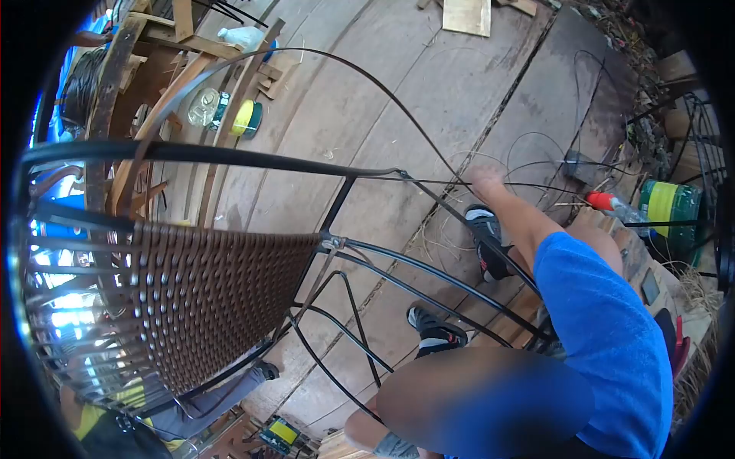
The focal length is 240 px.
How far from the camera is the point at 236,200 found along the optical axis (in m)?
0.946

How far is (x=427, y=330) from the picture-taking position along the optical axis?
723mm

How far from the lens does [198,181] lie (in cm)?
108.0

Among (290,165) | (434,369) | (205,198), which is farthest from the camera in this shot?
(205,198)

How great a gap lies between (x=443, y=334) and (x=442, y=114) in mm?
691

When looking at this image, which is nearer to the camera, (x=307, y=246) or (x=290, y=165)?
(x=290, y=165)

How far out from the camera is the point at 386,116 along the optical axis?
0.690 metres

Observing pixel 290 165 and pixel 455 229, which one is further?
pixel 455 229

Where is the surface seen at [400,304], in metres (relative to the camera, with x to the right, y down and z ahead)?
(0.093, 0.240, 0.804)

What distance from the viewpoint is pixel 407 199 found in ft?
2.395

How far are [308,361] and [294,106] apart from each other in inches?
46.44

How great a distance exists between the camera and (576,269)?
0.177 m

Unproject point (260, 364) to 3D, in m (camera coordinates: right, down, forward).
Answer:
(-0.688, 0.772, 1.149)

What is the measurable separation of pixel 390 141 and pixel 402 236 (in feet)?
1.016

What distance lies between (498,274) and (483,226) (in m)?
0.148

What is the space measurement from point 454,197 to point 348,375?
93.4 centimetres

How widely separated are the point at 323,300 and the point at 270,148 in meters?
0.655

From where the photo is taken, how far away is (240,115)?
2.332ft

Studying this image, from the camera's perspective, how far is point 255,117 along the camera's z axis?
76.0cm

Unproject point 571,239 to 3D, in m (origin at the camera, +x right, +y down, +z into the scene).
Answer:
(0.242, 0.004, 0.214)

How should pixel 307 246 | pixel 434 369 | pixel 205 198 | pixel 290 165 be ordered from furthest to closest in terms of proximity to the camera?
pixel 205 198, pixel 434 369, pixel 307 246, pixel 290 165

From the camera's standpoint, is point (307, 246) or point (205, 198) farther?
point (205, 198)

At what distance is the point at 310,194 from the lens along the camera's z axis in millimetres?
817
